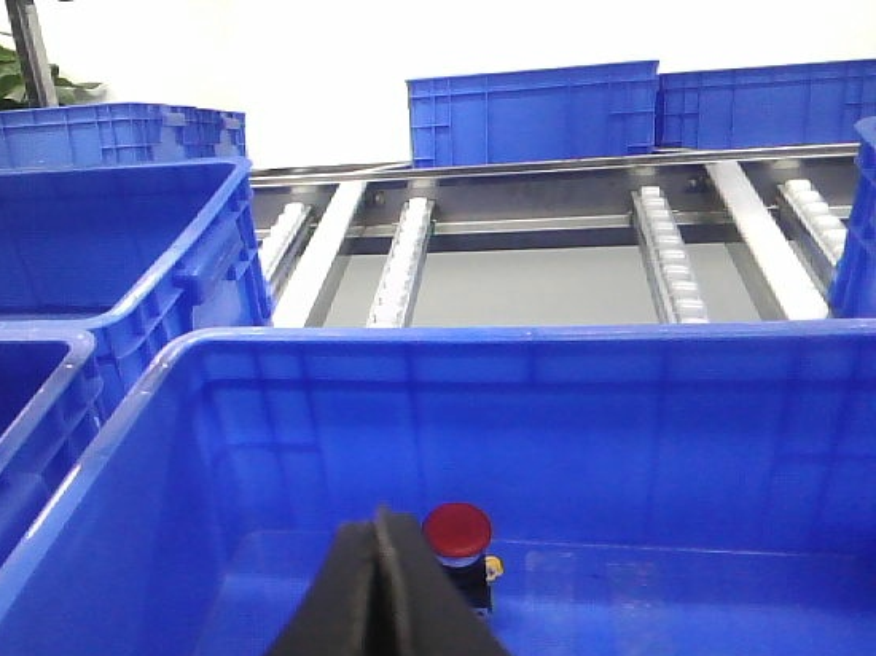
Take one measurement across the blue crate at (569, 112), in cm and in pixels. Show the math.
True size ≈ 41.6 cm
Opposite edges: (412, 125), (653, 106)
Apparent size = sqrt((653 - 412)^2 + (125 - 106)^2) = 242 px
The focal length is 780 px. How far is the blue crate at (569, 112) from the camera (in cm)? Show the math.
Depth = focal length * true size / apparent size = 780 * 41.6 / 242 = 134.1 cm
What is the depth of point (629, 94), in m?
1.356
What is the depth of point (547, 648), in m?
0.451
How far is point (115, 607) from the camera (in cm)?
38.3
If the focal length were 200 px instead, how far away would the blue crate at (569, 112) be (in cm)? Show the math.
Depth = focal length * true size / apparent size = 200 * 41.6 / 242 = 34.4 cm
